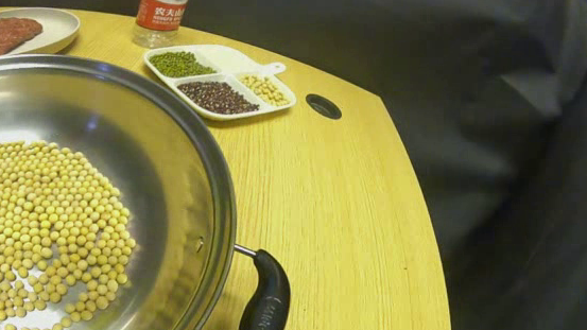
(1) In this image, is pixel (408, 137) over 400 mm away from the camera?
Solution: yes
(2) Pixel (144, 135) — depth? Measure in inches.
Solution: 8.5 in
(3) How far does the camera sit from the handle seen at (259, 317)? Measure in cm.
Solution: 14.0 cm
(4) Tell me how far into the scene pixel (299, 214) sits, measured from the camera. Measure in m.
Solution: 0.299 m
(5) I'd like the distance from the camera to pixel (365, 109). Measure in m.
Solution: 0.549 m
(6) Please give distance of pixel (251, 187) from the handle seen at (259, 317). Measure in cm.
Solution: 16.9 cm
